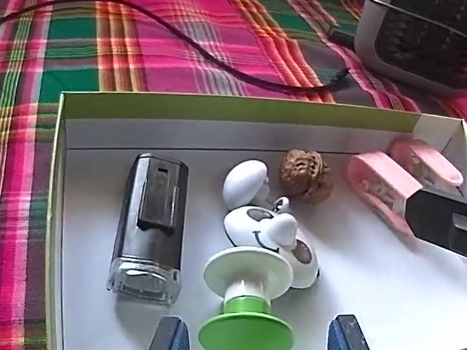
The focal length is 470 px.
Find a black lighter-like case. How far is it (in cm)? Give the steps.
Location: (148, 237)
Endpoints: (120, 223), (182, 233)
Span in pixels = sqrt((182 - 120)**2 + (233 - 223)**2) = 63 px
Physical span ~ 2.5 cm
Distance from the camera = focal length * physical span / span in pixels = 470 * 2.5 / 63 = 18.7 cm
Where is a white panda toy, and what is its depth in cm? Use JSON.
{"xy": [264, 229], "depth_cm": 18.7}
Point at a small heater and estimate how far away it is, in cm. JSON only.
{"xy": [438, 7], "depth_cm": 31.5}
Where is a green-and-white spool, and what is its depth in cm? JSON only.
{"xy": [245, 309], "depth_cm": 15.6}
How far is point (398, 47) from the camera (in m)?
0.341
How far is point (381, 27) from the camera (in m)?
0.333
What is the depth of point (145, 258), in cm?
16.6
